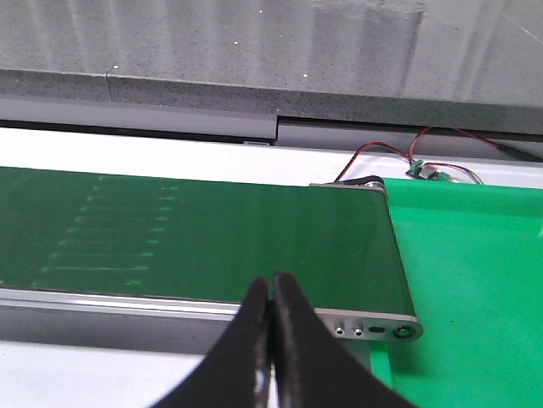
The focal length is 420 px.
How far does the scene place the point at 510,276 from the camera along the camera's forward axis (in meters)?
0.41

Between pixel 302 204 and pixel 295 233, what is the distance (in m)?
0.04

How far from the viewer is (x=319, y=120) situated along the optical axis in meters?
0.56

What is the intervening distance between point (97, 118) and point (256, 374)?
1.894ft

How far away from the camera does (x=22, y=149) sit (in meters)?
0.55

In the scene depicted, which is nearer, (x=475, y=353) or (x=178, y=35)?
(x=475, y=353)

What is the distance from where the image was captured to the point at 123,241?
0.36 meters

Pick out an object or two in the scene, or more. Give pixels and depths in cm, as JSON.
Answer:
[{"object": "bright green tray", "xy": [476, 280], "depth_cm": 41.0}]

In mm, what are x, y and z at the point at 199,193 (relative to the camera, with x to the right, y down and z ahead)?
(-69, -10, 403)

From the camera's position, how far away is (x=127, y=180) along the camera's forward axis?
1.358 ft

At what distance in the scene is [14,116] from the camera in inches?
23.07

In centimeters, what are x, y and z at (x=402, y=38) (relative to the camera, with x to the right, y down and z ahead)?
(21.0, -26.7, 67.1)

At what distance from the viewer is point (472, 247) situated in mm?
445

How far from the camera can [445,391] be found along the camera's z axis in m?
0.33

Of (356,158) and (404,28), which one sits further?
(404,28)

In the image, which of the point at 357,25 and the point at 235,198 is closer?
the point at 235,198

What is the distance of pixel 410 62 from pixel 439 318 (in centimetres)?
37.8

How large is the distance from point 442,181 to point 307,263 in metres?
0.23
